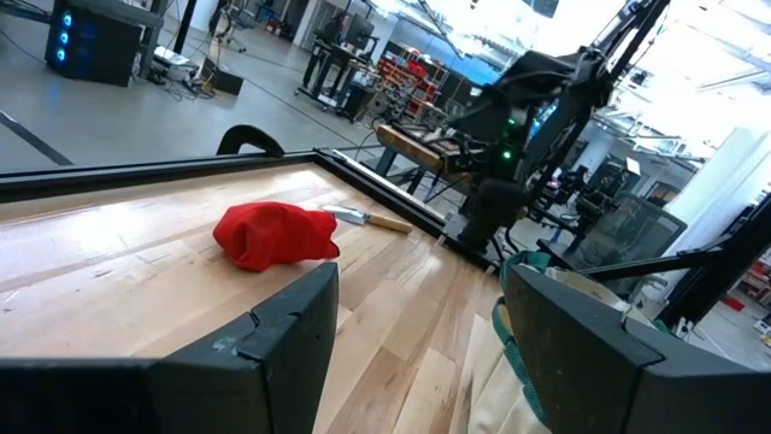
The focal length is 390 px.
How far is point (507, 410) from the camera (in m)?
0.382
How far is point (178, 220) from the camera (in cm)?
41.0
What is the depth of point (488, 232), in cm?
74.1
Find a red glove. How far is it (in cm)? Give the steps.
Location: (269, 233)
Endpoints: (216, 242), (335, 227)
Size in the image = √((335 − 216)² + (242 − 227)²) = 120 px
Actual size ≈ 12.5 cm
Depth = focal length × actual size ÷ size in the image = 390 × 12.5 ÷ 120 = 40.6 cm
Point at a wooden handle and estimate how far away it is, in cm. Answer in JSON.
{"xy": [378, 221], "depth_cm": 65.5}
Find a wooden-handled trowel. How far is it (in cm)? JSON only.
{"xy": [349, 215], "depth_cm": 61.6}
